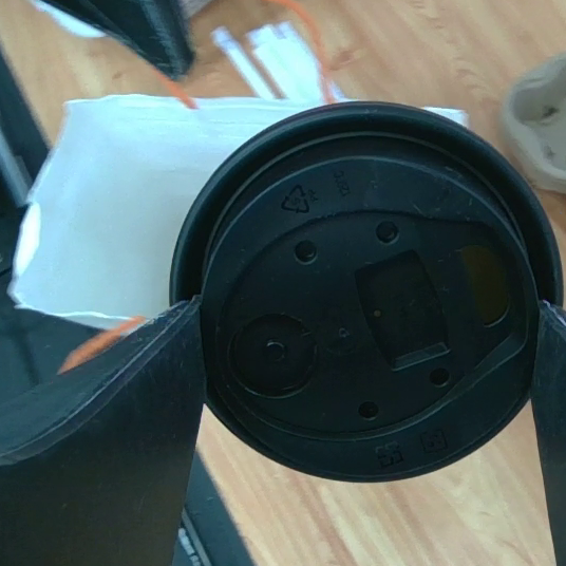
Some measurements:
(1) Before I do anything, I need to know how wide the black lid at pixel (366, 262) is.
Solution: 7.8 centimetres.
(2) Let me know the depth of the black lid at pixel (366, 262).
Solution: 14.0 centimetres.
